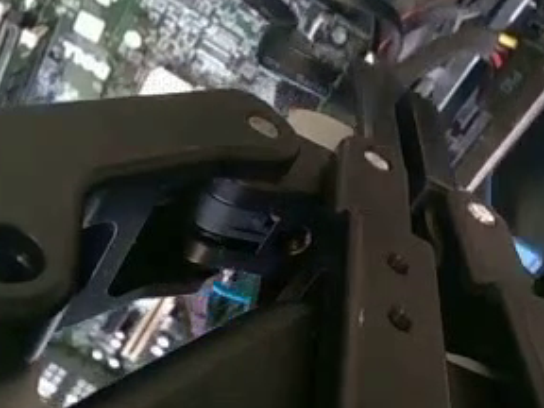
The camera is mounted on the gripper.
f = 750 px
Question: Guess how far the spot at (473, 350) is from the lens.
A: 4.0 inches B: 2.0 inches
Answer: A

Question: Is the spot at (340, 378) nearer than 1.2 inches to the camera or not?
A: Yes B: No
Answer: B

Question: distance from camera to the spot at (425, 407)?
A: 10.9 inches B: 3.0 inches C: 5.7 inches D: 20.9 inches
Answer: B

Question: Compare the depth of the spot at (91, 295) and the spot at (159, 312); which is closer to the camera?
A: the spot at (91, 295) B: the spot at (159, 312)
Answer: A

Question: How far does the camera sit from the spot at (216, 68)?
A: 47.9 inches B: 8.1 inches C: 26.5 inches D: 14.6 inches
Answer: D

Question: Compute the norm of the vector from the spot at (473, 350) to the spot at (425, 407).
A: 1.2 inches B: 0.6 inches C: 0.3 inches
Answer: A

Question: Give me the range from the camera to the spot at (248, 208).
A: 7.0 inches B: 4.4 inches
Answer: B

Question: What's the distance between the spot at (159, 312) and the spot at (340, 378)?
A: 46.3 inches B: 15.0 inches C: 26.4 inches
Answer: B

